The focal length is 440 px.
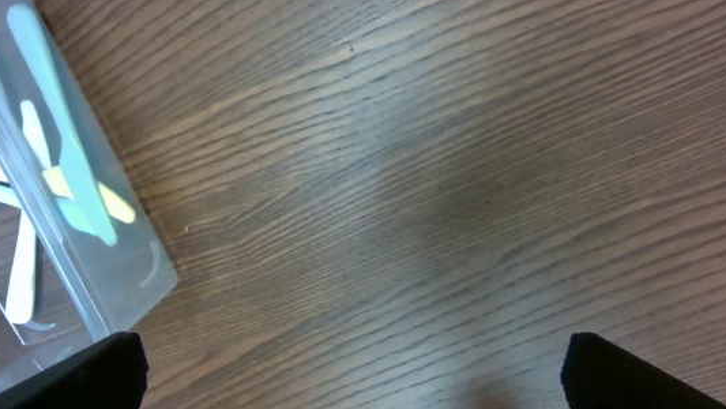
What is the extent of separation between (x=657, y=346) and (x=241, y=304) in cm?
28.2

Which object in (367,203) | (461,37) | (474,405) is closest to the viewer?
(461,37)

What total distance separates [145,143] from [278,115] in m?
0.101

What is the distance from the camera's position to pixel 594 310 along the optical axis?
29.3cm

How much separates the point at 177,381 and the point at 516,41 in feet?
1.133

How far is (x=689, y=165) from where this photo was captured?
0.267m

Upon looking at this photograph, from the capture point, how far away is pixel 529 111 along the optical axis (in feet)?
0.891

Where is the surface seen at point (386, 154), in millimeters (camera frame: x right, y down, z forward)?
(15, -32, 288)

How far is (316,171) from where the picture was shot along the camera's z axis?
29.5 cm

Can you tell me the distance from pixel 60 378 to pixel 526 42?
273 mm

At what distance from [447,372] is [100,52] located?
0.330 m

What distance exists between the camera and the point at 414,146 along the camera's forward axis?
284 mm

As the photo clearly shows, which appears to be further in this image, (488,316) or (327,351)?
(327,351)

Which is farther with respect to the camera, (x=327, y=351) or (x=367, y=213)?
(x=327, y=351)

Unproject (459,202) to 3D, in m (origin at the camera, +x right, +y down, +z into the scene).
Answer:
(0.062, -0.001, 0.289)

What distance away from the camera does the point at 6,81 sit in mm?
292

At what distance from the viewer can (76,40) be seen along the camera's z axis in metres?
0.296

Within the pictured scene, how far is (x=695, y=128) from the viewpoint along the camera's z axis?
10.35 inches

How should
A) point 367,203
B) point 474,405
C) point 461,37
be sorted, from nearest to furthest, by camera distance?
1. point 461,37
2. point 367,203
3. point 474,405

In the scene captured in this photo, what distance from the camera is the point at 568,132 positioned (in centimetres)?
27.2

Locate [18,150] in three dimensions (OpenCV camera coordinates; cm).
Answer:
(-20.4, -3.2, 25.2)

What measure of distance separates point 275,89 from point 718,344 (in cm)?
32.7

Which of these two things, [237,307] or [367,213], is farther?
[237,307]
